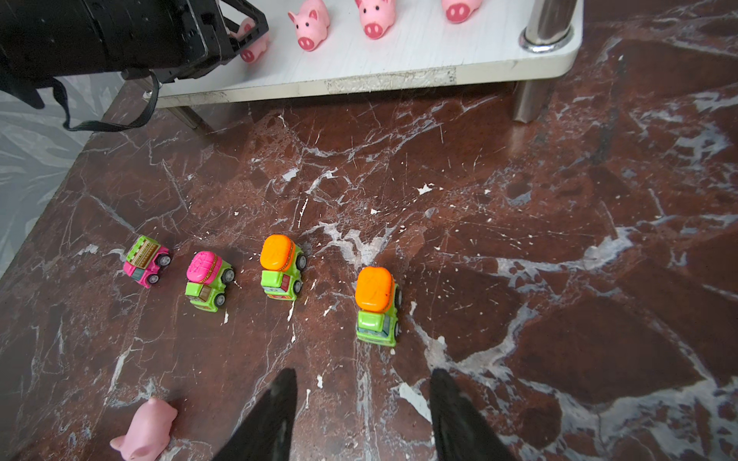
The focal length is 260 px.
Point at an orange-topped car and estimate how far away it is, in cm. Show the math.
Pixel: (283, 258)
Endpoints: (276, 298), (288, 237)
Size in pixels = √((288 - 276)² + (298 - 237)²) = 62 px
True size ≈ 5.3 cm
Distance = focal length × true size / size in pixels = 260 × 5.3 / 62 = 22.2 cm
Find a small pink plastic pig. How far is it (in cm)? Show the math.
Pixel: (311, 21)
Endpoints: (295, 30), (329, 18)
Size in pixels = √((329 - 295)² + (30 - 18)²) = 36 px
True size ≈ 3.7 cm
Distance = focal length × true size / size in pixels = 260 × 3.7 / 36 = 26.7 cm
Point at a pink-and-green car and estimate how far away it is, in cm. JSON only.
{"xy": [147, 258], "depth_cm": 29.7}
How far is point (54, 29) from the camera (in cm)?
16.1
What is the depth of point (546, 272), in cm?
18.2
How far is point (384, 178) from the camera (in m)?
0.259
